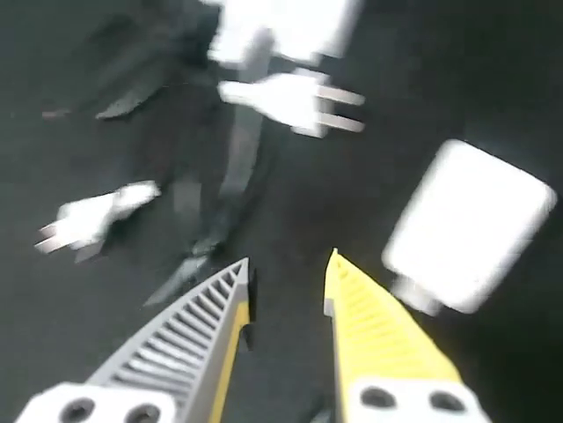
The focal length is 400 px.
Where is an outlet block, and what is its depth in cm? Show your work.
Position in the image: (465, 229)
Edge pixels: (419, 310), (505, 162)
Size in the image = sqrt((505 - 419)^2 + (310 - 162)^2) = 171 px
Physical size ≈ 6.3 cm
Depth = focal length * physical size / size in the image = 400 * 6.3 / 171 = 14.7 cm
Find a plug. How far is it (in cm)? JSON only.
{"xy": [289, 97], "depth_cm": 18.0}
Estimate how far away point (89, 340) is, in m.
0.192
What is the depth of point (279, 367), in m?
0.162
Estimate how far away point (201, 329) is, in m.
0.095
